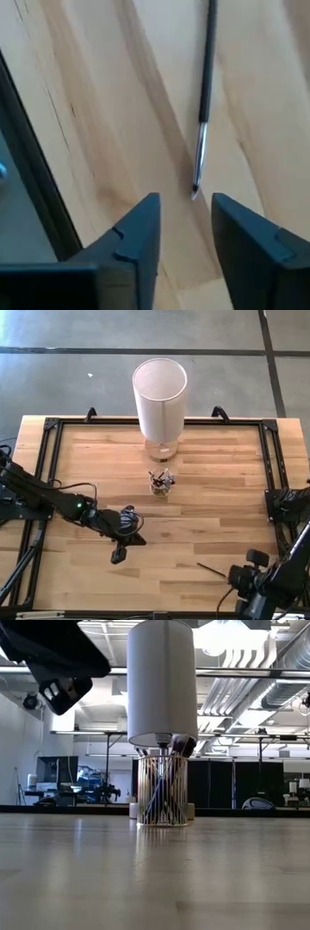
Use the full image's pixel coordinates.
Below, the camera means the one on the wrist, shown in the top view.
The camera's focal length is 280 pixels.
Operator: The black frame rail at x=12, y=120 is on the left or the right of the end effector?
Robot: left
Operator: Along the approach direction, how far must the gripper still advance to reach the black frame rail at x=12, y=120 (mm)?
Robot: 96 millimeters
